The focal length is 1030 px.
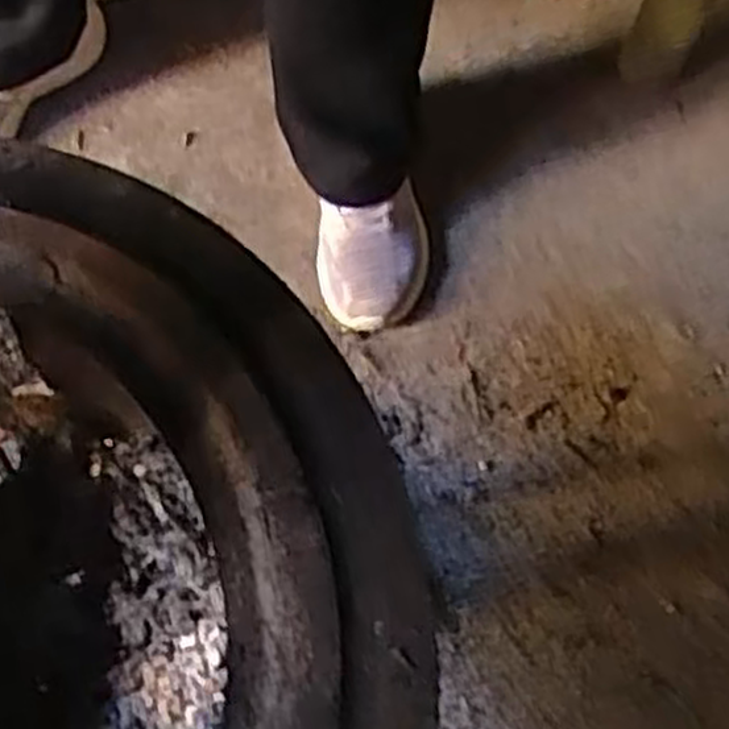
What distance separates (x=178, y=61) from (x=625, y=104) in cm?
45.3

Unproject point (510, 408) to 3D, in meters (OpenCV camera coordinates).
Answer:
(0.131, 0.039, 0.936)

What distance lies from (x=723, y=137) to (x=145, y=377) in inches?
31.88

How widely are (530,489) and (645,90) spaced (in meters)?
0.421

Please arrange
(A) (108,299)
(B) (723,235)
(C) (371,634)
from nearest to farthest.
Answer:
(C) (371,634)
(A) (108,299)
(B) (723,235)

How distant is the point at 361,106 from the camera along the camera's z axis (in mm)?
807

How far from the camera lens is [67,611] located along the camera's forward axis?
516mm

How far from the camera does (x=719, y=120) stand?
1.020 meters

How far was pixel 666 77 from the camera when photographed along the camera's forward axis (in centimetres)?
101.8

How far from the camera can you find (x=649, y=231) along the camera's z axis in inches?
39.00

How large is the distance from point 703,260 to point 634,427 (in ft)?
0.599

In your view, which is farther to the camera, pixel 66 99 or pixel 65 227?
pixel 66 99

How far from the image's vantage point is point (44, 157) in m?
0.392

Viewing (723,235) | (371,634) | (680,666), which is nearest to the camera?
(371,634)

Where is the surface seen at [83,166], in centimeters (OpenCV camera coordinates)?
(-10.8, -7.6, 39.0)

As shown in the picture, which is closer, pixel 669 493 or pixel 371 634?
pixel 371 634

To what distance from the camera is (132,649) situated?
50.6cm

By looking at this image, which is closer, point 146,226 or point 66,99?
point 146,226

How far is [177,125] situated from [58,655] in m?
0.636

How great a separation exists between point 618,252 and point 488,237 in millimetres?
124

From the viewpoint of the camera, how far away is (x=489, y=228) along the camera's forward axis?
0.990 meters

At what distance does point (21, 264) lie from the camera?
381mm

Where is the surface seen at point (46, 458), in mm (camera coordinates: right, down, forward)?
(-168, 49, 541)
